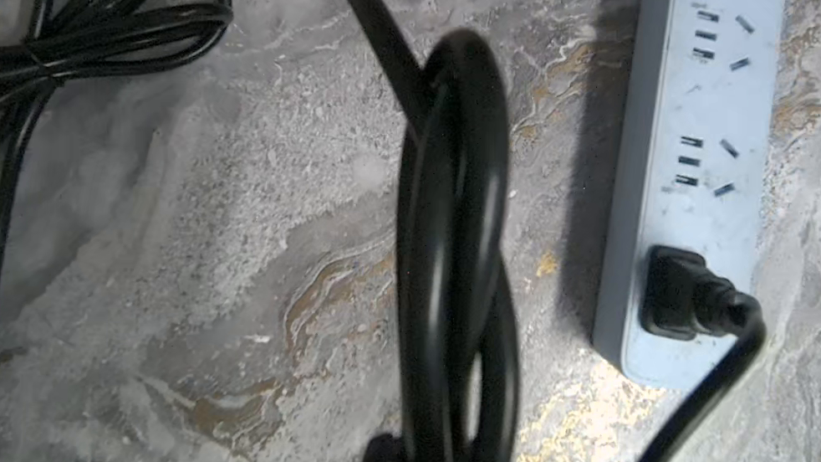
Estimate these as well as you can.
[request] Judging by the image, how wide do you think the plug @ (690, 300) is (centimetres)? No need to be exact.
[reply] about 3 centimetres
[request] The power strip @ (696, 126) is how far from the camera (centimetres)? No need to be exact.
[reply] about 19 centimetres
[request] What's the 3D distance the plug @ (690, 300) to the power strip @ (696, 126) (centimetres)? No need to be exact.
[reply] about 5 centimetres
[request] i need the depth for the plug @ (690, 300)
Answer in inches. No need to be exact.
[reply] about 7 inches
